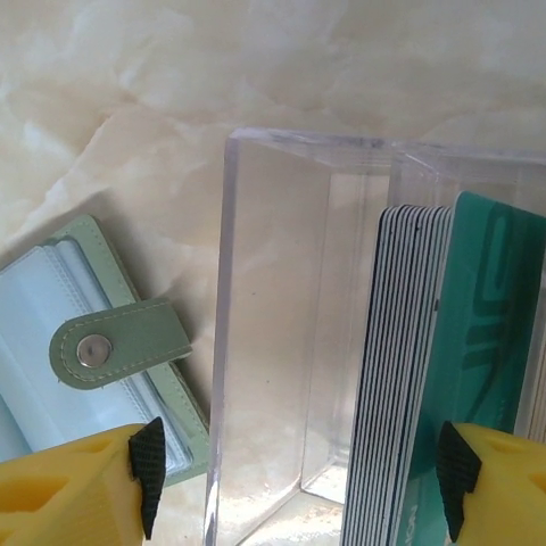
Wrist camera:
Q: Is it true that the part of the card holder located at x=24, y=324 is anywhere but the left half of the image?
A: No.
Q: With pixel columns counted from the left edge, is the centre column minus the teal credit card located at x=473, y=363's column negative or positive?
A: Negative.
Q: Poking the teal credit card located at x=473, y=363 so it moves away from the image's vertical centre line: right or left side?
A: Left.
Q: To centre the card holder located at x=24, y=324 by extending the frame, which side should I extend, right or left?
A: Left.
